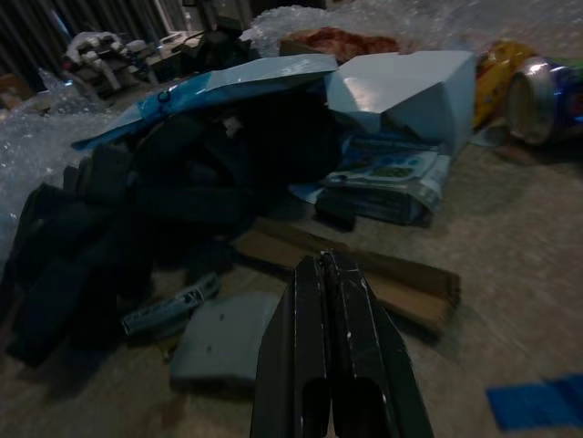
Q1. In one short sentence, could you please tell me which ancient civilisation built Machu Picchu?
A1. Machu Picchu was not built by an ancient civilisation but by the Inca in the 15th century.

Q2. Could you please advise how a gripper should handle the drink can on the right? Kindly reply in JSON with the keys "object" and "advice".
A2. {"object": "drink can", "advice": "Grip it gently around its sides, because thin metal can dent and the can may roll."}

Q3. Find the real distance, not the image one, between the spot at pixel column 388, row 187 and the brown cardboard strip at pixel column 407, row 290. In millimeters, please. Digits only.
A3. 73

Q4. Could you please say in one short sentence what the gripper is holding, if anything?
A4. The gripper does not appear to be holding anything.

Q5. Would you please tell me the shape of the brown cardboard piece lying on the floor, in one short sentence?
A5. It is a long, narrow strip.

